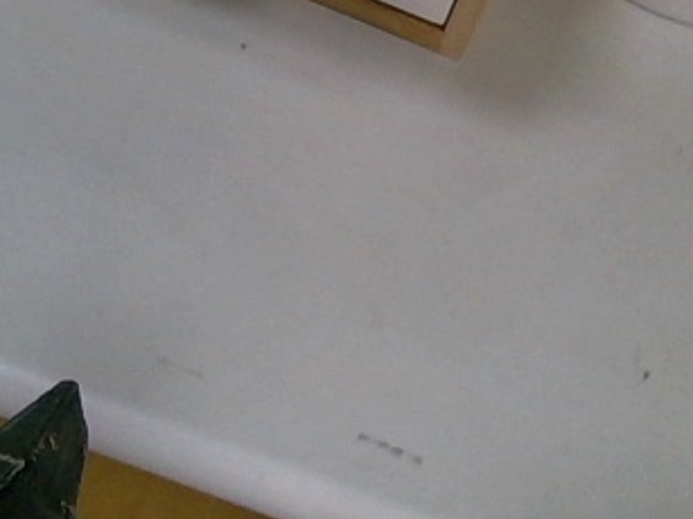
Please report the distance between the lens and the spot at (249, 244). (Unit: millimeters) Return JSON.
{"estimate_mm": 310}
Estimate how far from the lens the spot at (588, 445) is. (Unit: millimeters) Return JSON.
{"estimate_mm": 294}
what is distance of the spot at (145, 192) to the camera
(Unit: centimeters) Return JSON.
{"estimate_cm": 31.3}
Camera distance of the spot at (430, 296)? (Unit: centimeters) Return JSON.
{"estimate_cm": 31.6}
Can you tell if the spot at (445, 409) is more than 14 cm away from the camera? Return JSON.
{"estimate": true}
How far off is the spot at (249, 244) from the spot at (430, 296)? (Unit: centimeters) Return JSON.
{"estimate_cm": 6.5}
